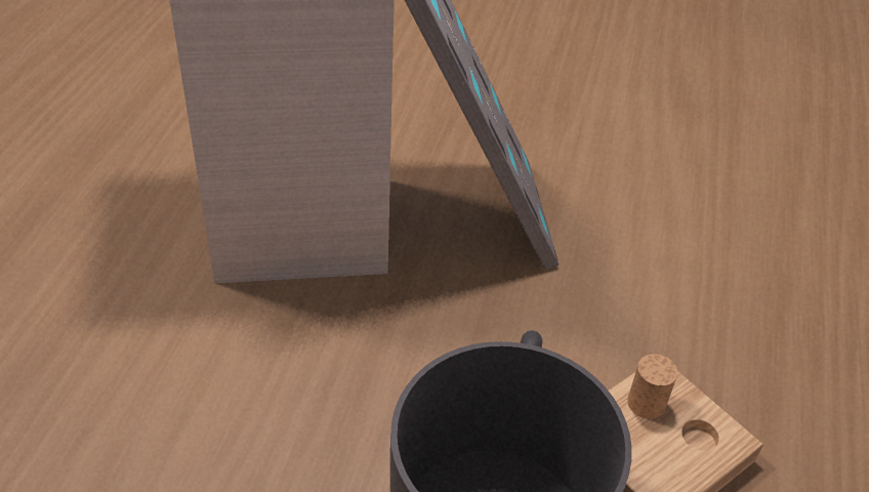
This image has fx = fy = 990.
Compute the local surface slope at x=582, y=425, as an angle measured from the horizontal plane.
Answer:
89°
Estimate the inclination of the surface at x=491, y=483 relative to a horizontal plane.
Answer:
0°
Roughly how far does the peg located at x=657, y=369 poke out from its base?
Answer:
0.027 m
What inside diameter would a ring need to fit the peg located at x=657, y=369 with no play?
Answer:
0.019 m
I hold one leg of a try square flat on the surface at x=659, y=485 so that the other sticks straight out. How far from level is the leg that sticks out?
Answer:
90°
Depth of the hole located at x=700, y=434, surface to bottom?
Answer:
0.006 m
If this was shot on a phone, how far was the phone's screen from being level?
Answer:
45°
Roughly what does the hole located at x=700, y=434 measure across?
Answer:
0.018 m
